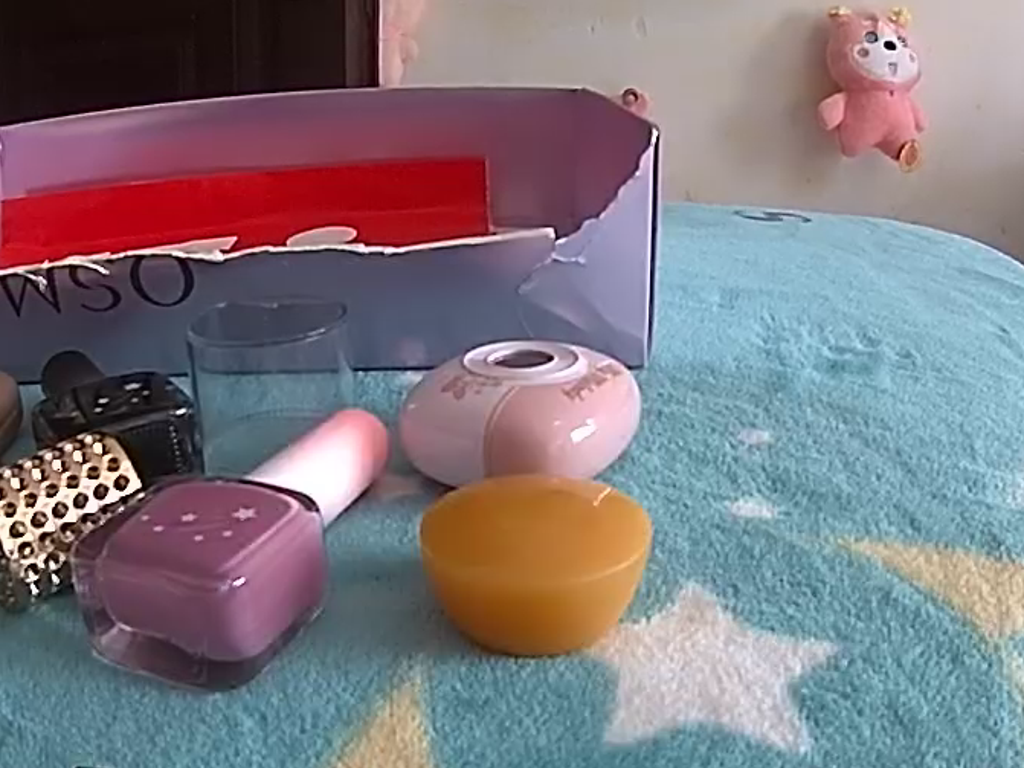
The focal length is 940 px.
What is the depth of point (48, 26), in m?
1.039
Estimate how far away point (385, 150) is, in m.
0.425
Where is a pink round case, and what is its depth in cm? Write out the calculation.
Pixel: (512, 405)
Edge pixels: (401, 416), (640, 405)
Size in pixels = sqrt((640 - 401)**2 + (416 - 405)**2) = 239 px
True size ~ 5.0 cm
Depth = focal length * true size / size in pixels = 940 * 5.0 / 239 = 19.7 cm
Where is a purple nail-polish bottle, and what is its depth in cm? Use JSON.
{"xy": [197, 585], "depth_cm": 13.3}
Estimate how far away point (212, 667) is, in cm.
14.2
